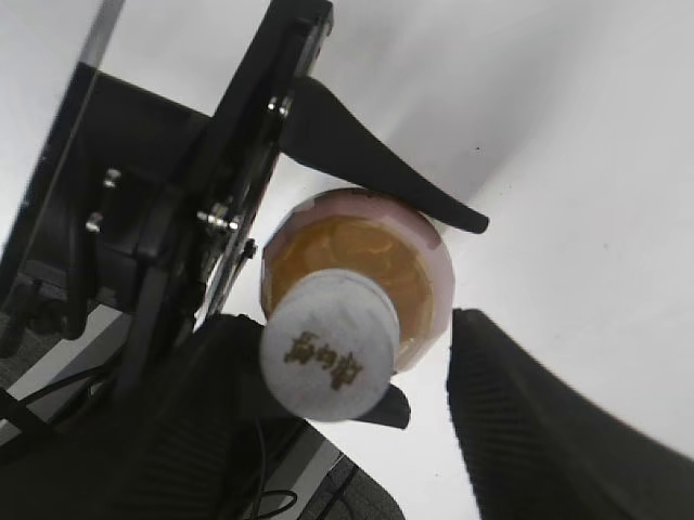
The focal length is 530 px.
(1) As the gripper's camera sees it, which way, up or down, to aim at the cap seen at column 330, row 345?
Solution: Up.
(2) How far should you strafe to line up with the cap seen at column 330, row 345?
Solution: 0.3 centimeters to the left.
